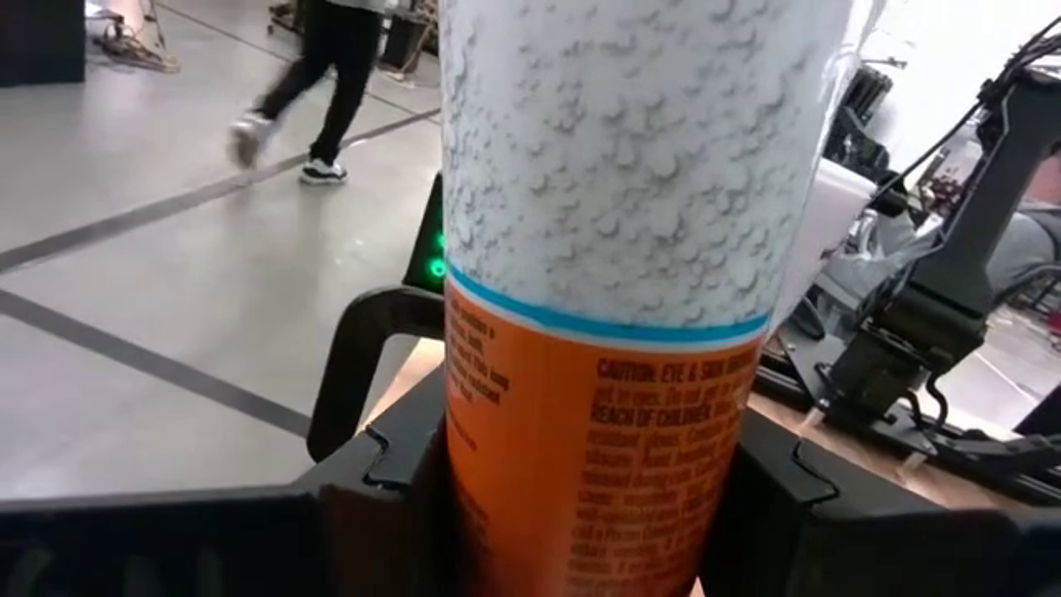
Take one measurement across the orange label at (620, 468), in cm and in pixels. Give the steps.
Physical span ≈ 3.6 cm
Edges: (448, 437), (720, 487)
Apparent span = √((720 - 448)² + (487 - 437)²) = 277 px
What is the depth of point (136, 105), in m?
2.543
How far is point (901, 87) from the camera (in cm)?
415.8
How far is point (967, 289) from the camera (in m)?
0.460
